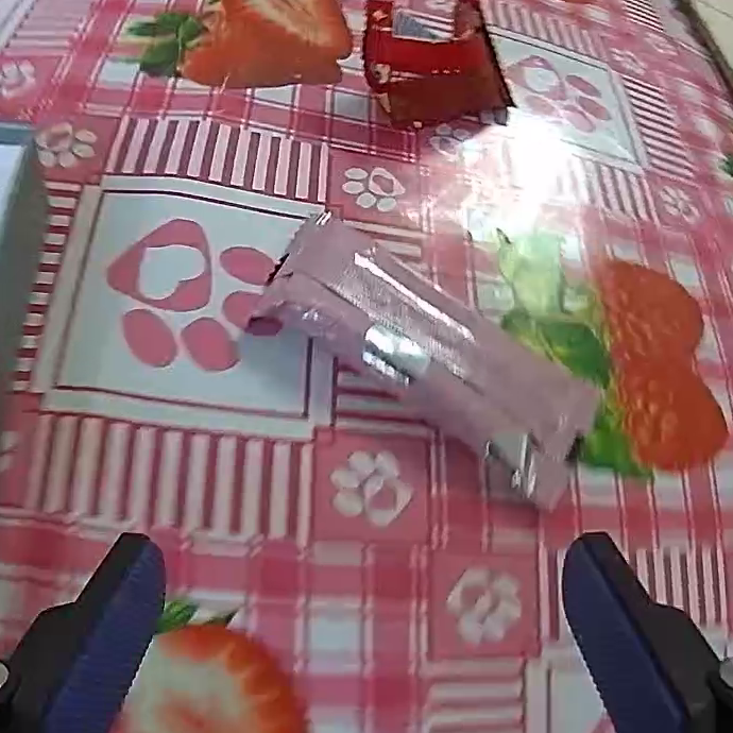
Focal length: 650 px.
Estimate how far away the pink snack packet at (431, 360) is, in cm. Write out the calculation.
Real size: about 8.9 cm
Edge pixels: (278, 266), (576, 449)
Size in pixels = sqrt((576 - 278)^2 + (449 - 266)^2) = 350 px
Distance = focal length * real size / size in pixels = 650 * 8.9 / 350 = 16.5 cm
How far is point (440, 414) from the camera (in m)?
0.157
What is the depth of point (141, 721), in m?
0.119
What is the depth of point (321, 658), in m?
0.135
